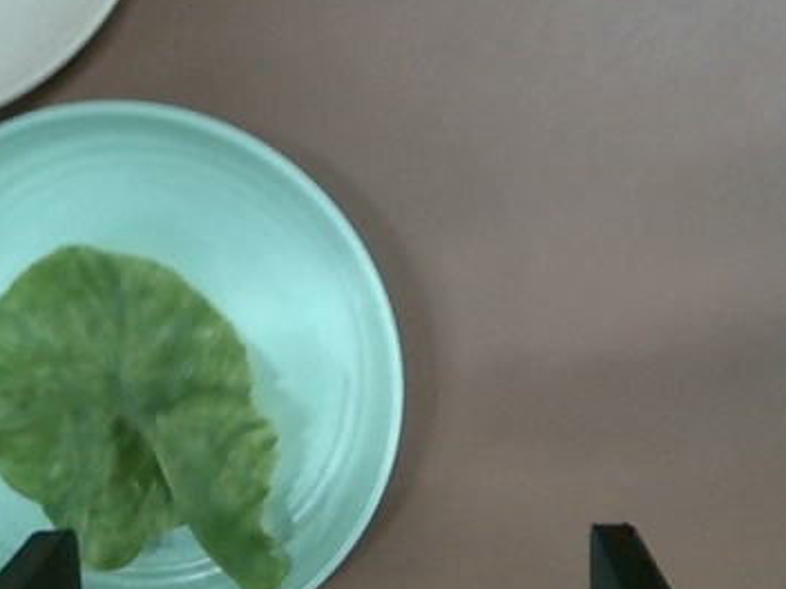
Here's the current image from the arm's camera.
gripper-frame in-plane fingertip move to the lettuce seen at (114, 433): Left by 86mm, then down by 31mm.
